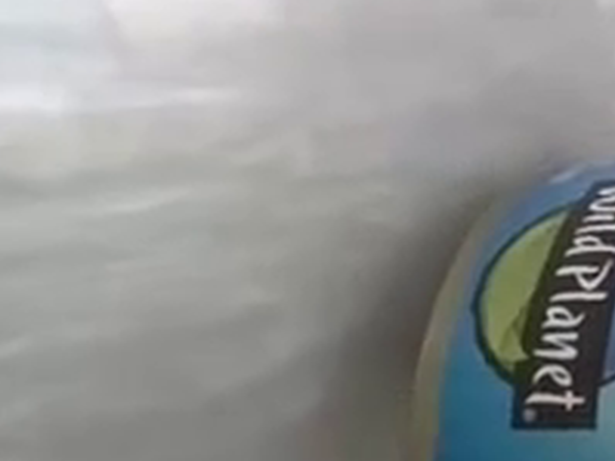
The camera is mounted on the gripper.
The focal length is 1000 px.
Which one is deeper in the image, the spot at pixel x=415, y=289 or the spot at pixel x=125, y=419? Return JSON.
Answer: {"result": "spot at pixel x=415, y=289"}
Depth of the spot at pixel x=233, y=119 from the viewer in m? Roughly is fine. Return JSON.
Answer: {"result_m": 0.10}
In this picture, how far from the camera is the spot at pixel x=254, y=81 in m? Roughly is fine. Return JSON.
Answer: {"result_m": 0.10}
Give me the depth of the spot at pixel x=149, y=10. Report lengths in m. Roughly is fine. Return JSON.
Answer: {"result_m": 0.09}
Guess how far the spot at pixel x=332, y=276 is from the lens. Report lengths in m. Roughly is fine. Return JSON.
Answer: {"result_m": 0.11}
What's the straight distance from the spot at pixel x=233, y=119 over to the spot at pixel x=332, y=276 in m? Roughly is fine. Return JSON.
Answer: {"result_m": 0.02}
